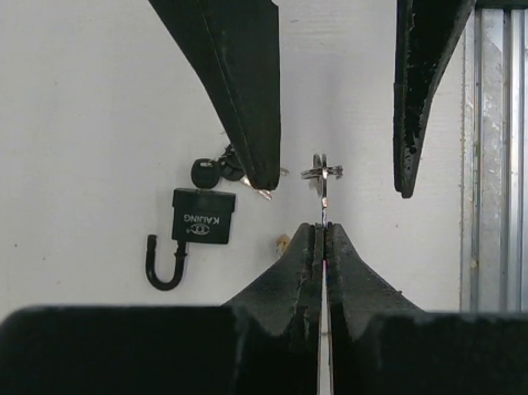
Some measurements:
Is the breadth of the black padlock at (x=203, y=215) smaller than 7.7 centimeters? Format: JSON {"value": true}
What distance is there between the metal rail at (x=513, y=132) and the black padlock at (x=203, y=215) (cm)? No need to be exact. Format: JSON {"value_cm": 31}
